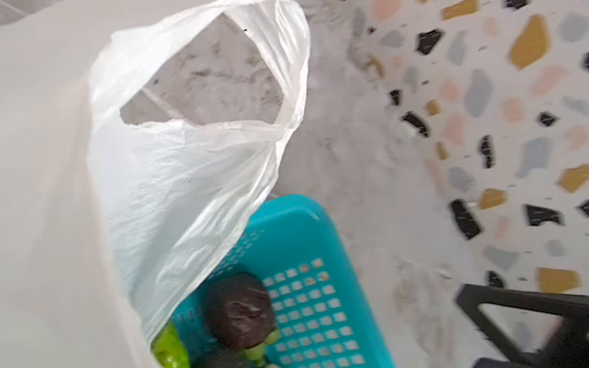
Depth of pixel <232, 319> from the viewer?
36.8 centimetres.
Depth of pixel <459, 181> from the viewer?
75.3 centimetres.
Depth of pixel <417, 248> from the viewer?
61.3 centimetres.
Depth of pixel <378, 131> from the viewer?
65.3 centimetres.
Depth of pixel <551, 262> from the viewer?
70.3 centimetres.
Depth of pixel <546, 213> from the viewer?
69.1 centimetres.
